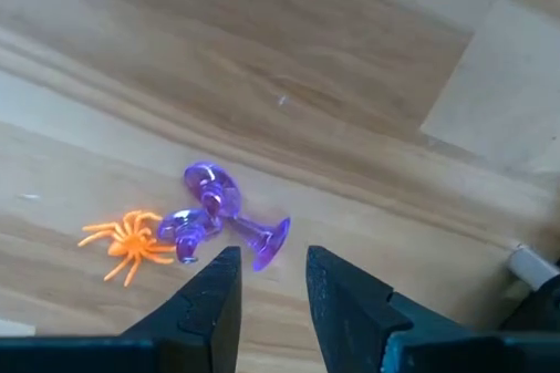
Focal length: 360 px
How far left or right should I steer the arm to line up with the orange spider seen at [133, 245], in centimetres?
Left 5.3 cm.
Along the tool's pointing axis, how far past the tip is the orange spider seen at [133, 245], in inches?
1.1 in.
